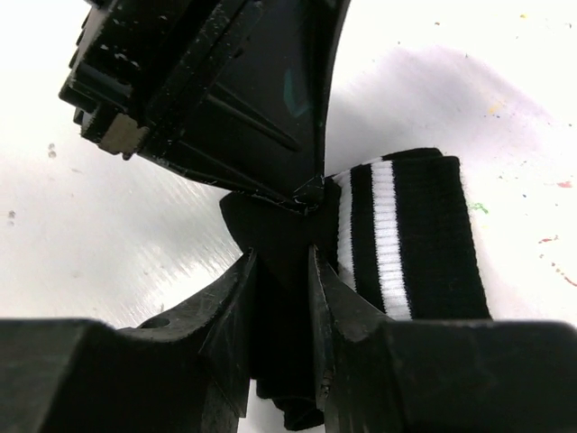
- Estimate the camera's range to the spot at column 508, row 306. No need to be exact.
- 15 cm
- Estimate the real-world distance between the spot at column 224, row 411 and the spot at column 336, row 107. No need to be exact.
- 15 cm
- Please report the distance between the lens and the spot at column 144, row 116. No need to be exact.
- 8 cm
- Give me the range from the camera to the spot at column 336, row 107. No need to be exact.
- 18 cm
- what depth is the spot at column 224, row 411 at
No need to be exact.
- 8 cm
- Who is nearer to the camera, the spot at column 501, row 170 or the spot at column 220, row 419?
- the spot at column 220, row 419
